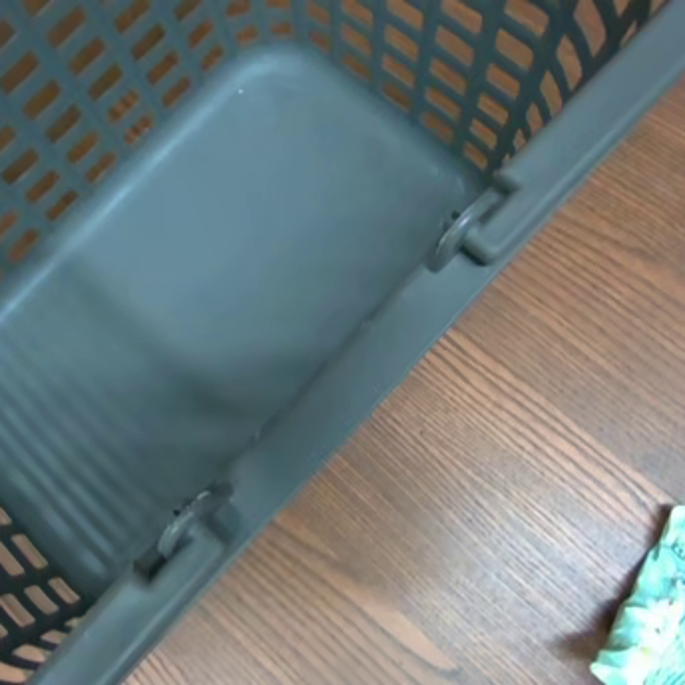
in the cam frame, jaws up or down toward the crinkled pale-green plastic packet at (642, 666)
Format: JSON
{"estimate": "down"}

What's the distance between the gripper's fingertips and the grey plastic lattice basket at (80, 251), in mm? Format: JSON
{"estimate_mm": 402}

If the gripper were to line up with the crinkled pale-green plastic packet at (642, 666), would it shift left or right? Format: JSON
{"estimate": "right"}

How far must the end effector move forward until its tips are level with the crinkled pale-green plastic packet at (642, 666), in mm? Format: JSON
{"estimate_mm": 166}

